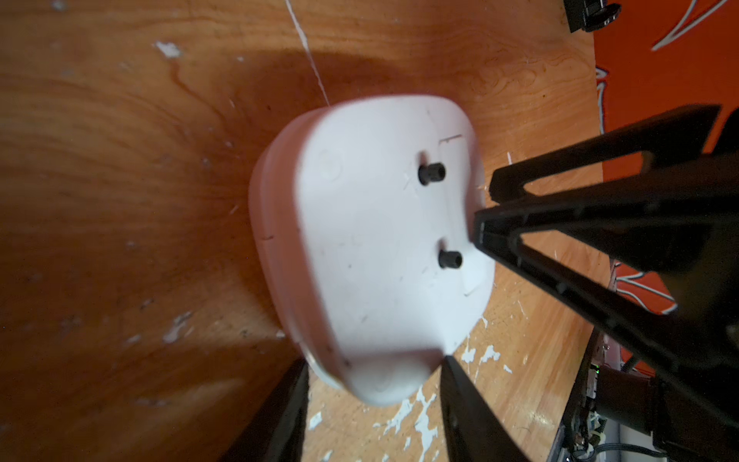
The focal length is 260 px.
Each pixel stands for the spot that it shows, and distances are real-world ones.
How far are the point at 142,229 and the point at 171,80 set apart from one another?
0.04m

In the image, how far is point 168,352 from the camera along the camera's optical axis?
0.07 metres

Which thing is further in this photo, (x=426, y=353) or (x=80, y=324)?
(x=426, y=353)

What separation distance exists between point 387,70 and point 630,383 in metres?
0.52

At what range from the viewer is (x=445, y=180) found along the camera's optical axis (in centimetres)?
9.6

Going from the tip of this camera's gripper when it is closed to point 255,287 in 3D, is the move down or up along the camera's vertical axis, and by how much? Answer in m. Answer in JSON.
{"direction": "up", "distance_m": 0.030}

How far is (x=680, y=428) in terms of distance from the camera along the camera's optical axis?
0.32 m

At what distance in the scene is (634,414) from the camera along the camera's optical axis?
0.35 metres

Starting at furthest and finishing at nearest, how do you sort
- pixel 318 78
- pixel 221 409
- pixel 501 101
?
1. pixel 501 101
2. pixel 318 78
3. pixel 221 409

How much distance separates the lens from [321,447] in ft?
0.34

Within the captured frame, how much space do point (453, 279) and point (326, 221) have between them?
5.7 cm

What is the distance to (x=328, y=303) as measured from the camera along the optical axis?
0.07 metres

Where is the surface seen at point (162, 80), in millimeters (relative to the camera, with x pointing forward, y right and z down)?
(72, -59, -37)

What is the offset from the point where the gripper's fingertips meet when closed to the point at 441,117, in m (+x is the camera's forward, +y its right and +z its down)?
(0.000, 0.025, -0.087)

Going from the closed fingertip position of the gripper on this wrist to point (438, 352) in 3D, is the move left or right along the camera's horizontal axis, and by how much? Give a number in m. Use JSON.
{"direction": "right", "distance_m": 0.023}

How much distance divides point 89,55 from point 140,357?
73 millimetres

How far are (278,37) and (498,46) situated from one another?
0.609 feet

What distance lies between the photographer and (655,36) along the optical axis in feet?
1.41

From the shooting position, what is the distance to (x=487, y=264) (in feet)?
0.39

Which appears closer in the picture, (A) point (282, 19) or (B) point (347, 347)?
(B) point (347, 347)

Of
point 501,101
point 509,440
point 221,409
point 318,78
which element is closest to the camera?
point 509,440

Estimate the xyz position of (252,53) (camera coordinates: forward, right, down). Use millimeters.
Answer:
(87, -41, -54)

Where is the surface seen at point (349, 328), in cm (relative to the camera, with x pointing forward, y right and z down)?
(7.0, -0.7, 2.6)

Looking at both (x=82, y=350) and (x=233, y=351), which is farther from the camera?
(x=233, y=351)

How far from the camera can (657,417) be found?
334mm

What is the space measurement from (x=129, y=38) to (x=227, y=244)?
0.185ft

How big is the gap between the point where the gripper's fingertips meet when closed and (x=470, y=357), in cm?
11.1
